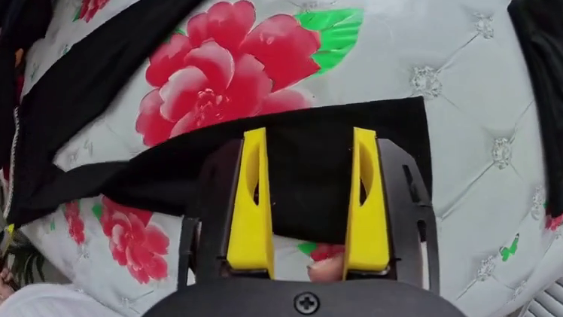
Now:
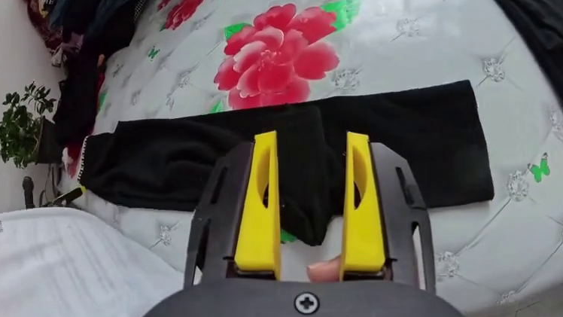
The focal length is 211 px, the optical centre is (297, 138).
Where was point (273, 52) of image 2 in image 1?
[218, 95]
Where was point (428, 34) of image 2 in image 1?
[448, 95]
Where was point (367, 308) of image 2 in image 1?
on the gripper
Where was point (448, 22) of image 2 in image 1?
[473, 77]
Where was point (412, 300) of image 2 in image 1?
on the gripper
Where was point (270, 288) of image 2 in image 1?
on the gripper
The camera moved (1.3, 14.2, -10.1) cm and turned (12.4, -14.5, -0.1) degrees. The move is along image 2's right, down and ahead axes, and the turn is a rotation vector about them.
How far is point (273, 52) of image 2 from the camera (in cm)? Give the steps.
Match in image 1: (218, 95)
Lens distortion: small
Without the rotation = (218, 95) rotated by (-12.4, 14.5, 0.1) degrees = (276, 143)
Disparity in y = 143 - 52 = 91 px
Pixels from centre = 143 - 138 = 5 px
Depth = (focal length * move down - pixels from centre * move ahead) / disparity = (211 * 14.2 - 5 * (-10.1)) / 91 = (2996.2 - (-50.5)) / 91 = 3046.7 / 91 = 33.5 cm
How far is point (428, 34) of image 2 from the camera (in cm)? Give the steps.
Match in image 1: (448, 95)
Lens distortion: too large to triangulate
Estimated depth ≈ 24.9 cm
